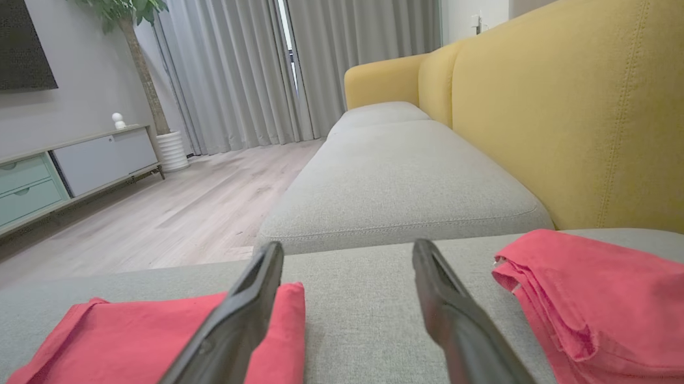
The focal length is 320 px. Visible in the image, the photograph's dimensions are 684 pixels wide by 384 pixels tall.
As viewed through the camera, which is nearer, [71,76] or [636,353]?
[636,353]

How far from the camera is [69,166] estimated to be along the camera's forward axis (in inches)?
80.26

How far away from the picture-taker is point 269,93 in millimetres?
3667

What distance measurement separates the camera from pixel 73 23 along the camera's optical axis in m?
2.609

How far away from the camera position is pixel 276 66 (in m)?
3.583

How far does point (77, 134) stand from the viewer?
8.183ft

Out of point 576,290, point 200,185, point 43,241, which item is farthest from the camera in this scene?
point 200,185

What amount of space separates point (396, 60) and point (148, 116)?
248.8 cm

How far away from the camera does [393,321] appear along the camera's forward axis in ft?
0.856

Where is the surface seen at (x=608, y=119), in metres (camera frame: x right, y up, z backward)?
(0.378, 0.104, -0.452)

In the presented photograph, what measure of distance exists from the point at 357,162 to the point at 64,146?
214.7 centimetres

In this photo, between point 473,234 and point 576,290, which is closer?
point 576,290

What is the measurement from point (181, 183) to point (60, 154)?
0.833 metres

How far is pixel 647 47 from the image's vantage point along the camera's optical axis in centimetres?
40.6

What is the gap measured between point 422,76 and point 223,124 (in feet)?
8.045

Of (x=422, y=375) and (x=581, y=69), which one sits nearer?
(x=422, y=375)

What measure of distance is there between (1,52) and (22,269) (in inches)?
56.64

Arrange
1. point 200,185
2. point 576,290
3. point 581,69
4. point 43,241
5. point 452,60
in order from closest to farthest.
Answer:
point 576,290 → point 581,69 → point 452,60 → point 43,241 → point 200,185

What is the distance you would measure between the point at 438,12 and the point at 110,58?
10.172 ft

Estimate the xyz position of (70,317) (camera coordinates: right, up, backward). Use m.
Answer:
(-0.223, -0.102, -0.248)

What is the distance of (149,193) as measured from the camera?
2508mm

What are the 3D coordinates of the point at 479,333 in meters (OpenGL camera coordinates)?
(0.030, -0.031, -0.067)

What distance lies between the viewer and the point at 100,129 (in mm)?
2714
